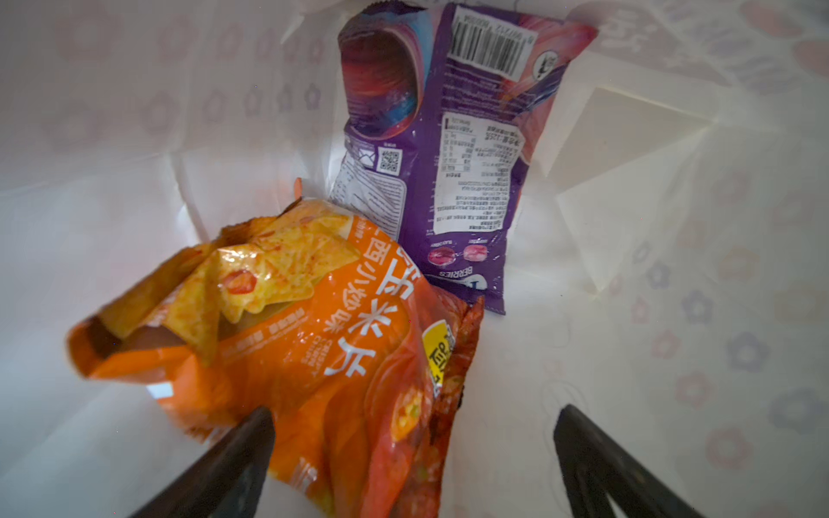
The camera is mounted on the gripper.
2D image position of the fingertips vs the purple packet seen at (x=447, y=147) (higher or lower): lower
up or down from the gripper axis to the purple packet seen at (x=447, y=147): up
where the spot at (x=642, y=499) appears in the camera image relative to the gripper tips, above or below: below
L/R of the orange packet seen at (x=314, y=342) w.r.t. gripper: left
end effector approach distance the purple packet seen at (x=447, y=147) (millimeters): 109
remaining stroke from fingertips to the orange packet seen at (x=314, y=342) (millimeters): 33
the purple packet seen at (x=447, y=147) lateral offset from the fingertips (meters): right by 0.02
